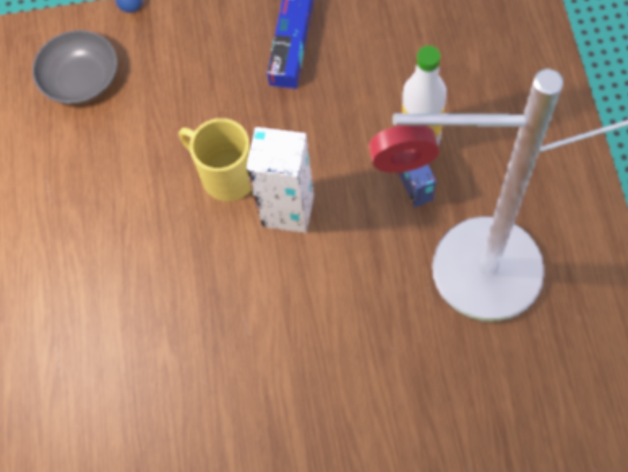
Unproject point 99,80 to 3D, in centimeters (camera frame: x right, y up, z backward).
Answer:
(-33.7, 24.5, -153.4)

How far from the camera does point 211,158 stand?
146.7 cm

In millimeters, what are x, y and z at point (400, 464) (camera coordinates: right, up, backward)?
(115, -305, -1287)

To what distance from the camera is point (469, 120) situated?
3.117 ft

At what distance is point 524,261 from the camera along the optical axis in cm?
137.0

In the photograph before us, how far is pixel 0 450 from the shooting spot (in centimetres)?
132.5

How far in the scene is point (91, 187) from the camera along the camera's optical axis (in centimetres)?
146.8

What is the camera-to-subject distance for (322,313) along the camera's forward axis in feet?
4.503

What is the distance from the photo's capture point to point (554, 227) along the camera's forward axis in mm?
1403

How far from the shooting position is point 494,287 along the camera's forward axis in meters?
1.358

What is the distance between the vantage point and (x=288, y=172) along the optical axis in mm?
1246

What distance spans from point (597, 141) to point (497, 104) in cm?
16.3

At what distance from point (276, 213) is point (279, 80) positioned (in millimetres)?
244

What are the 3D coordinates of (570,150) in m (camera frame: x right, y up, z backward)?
(0.388, 0.130, -1.449)

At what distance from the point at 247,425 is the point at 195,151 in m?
0.394
